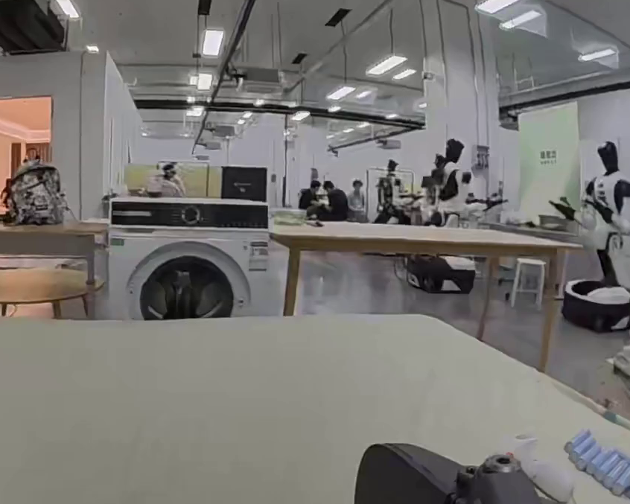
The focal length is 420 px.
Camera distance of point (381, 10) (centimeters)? 681 centimeters
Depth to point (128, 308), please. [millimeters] 1432 millimeters
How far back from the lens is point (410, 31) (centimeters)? 770 centimeters
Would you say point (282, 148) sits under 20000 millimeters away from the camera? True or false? true
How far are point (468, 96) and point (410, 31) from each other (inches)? 85 inches
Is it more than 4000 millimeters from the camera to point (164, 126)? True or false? true
